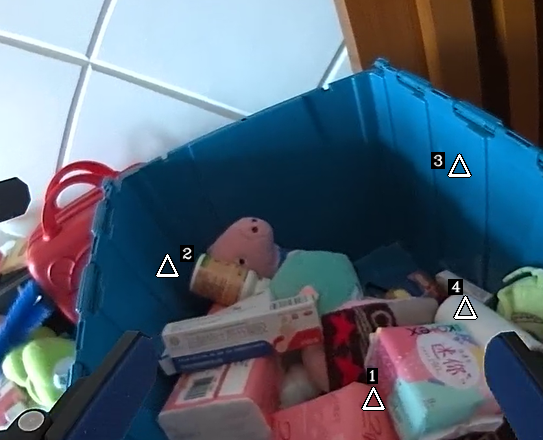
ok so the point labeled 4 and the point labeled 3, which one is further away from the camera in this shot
The point labeled 3.

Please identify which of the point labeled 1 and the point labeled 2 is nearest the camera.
The point labeled 1.

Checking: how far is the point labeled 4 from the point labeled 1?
Approximately 11.5 cm.

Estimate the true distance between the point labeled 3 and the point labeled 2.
Approximately 37.9 cm.

